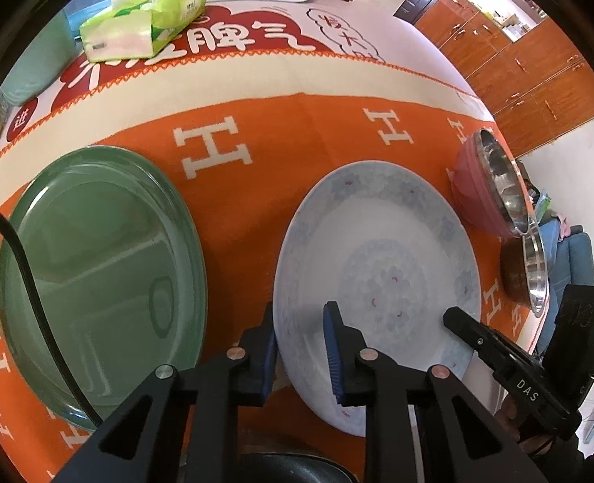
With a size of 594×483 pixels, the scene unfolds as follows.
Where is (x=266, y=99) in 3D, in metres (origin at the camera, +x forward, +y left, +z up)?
(0.169, 0.025, 0.117)

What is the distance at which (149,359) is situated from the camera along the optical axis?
0.10 m

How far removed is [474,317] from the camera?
0.489ft

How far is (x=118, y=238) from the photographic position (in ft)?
0.36

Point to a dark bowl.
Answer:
[296, 469]

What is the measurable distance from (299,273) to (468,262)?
14.6cm

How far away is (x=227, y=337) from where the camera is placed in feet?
0.40

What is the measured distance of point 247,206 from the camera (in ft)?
0.47

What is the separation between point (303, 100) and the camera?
18.0cm

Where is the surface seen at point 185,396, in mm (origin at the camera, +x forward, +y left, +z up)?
(61, 38, -52)

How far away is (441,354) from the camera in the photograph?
0.14 meters

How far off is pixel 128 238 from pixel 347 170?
0.452ft

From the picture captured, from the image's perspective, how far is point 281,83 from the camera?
0.586 ft

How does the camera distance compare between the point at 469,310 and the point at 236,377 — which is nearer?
the point at 236,377

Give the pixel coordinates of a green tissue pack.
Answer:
[142, 22]

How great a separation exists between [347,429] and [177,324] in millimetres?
104

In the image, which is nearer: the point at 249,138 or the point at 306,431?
the point at 306,431

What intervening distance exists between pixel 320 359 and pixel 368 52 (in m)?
0.37

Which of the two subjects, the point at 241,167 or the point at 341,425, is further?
the point at 241,167

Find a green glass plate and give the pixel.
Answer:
[99, 273]
